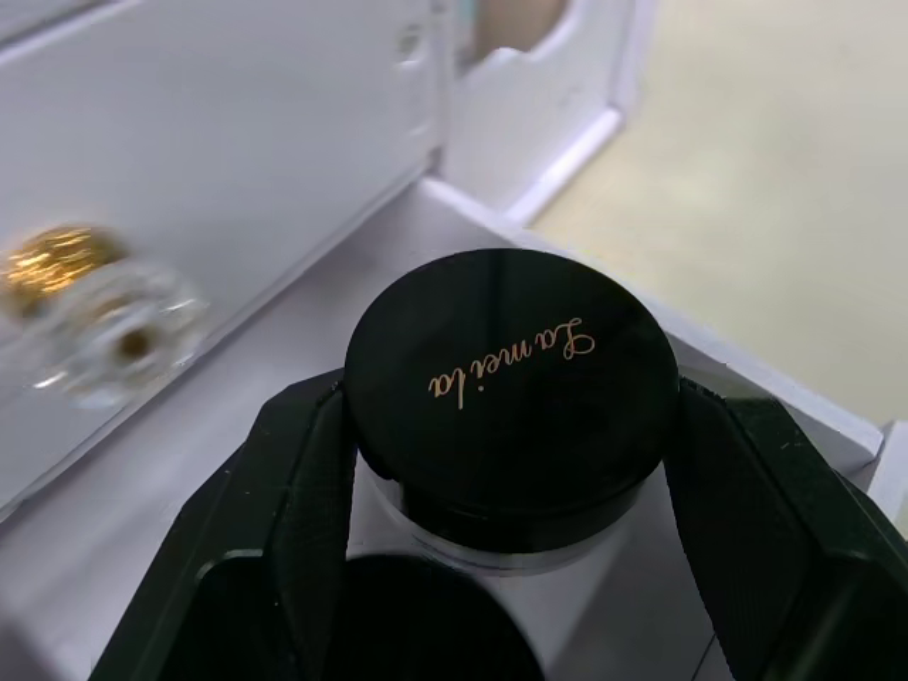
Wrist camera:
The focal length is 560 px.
**Question:** Before I do anything, I need to know how wide the black compact is. Answer in cm. Tell me briefly.
**Answer:** Just about 4.7 cm.

**Question:** I want to know how far the black compact is from the camera. Answer in cm. Answer in a sentence.
**Answer:** The camera is 8.0 cm from the black compact.

